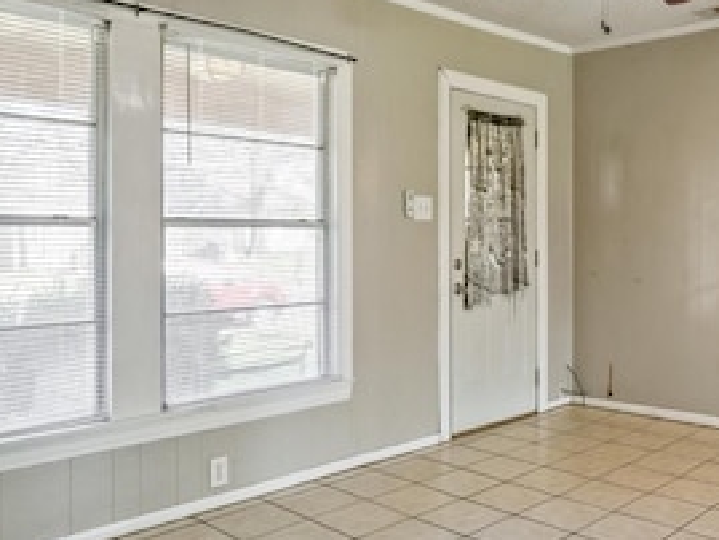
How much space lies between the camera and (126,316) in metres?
3.45

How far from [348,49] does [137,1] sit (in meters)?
1.11

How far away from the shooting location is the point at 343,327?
13.6ft

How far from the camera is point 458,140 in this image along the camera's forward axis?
4.68 meters

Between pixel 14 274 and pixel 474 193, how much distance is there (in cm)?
258

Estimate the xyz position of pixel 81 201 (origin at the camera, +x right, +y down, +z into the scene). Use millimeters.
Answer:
(-1075, -280, 3358)

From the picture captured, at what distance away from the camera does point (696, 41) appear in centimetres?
462

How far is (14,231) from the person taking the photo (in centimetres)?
319

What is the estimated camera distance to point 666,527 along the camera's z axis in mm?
3122

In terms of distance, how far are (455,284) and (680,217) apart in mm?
1563

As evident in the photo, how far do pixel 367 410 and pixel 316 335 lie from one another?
0.52m

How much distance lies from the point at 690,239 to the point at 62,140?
360 centimetres

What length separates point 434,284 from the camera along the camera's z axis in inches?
180

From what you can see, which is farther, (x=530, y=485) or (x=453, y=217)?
(x=453, y=217)

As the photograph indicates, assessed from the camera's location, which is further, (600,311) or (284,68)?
(600,311)

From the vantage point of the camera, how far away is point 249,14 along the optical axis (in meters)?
3.77

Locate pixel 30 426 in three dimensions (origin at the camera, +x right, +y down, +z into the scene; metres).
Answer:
(-1.21, 0.59, 3.26)

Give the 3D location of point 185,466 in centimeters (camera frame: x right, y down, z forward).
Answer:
(-73, 86, 366)

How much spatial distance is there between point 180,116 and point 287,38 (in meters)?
0.69

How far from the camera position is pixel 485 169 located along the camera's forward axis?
190 inches

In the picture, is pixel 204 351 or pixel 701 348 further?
pixel 701 348
